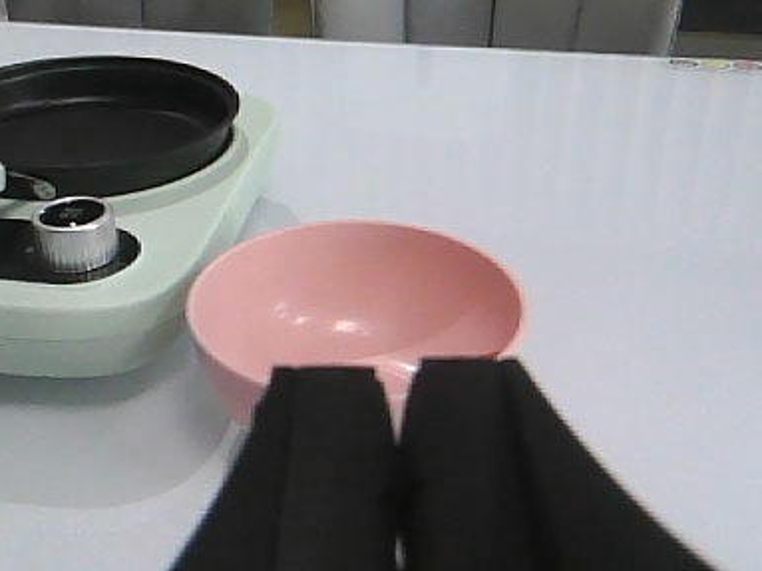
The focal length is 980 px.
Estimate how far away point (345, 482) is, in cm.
9.1
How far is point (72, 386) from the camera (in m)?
0.426
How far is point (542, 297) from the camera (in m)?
0.507
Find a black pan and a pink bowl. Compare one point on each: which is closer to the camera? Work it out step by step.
Black pan: pixel (98, 126), depth ≈ 55.2 cm
Pink bowl: pixel (377, 295), depth ≈ 43.9 cm
Compare the depths: 43.9 < 55.2
Closer: pink bowl
